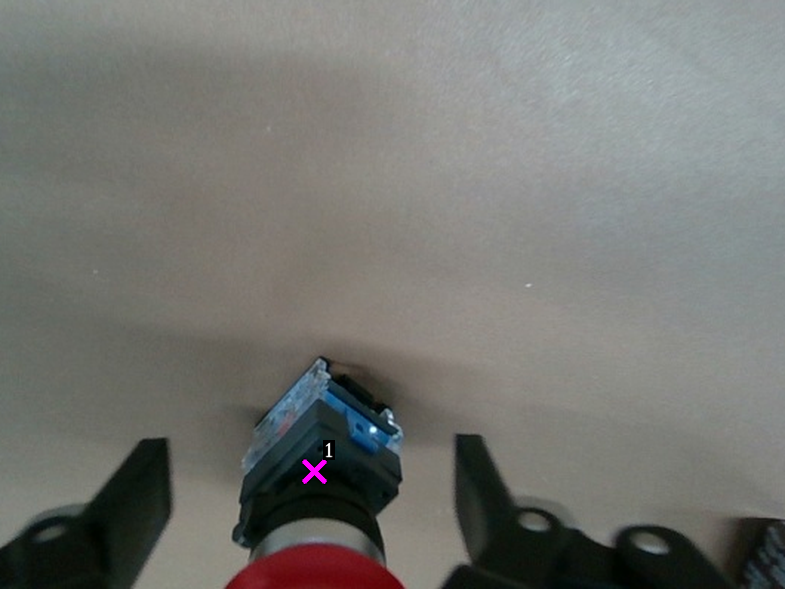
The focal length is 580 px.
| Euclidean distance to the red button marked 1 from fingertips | 2.3 centimeters |
